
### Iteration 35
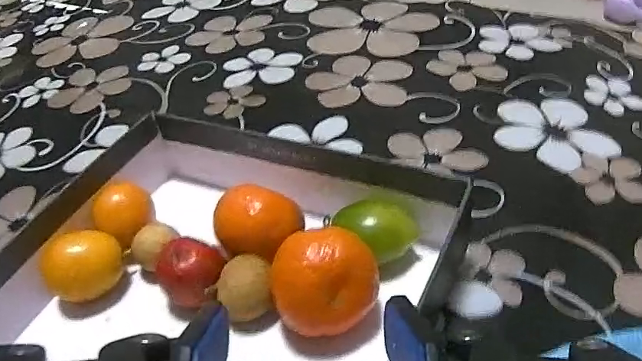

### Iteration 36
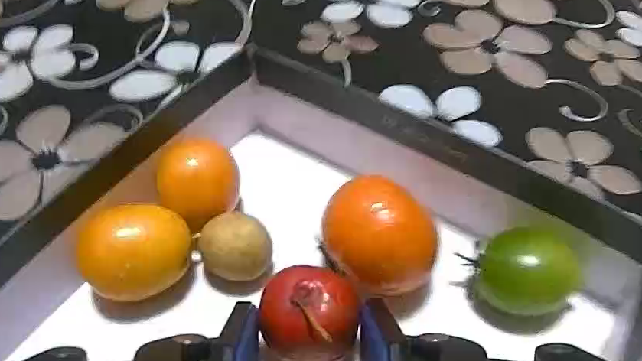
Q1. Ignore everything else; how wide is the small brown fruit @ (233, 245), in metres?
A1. 0.025

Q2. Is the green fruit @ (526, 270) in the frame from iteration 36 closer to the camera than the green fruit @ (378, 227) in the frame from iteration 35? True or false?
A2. True.

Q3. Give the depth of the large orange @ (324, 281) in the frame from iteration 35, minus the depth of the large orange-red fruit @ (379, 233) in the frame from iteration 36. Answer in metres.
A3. 0.035

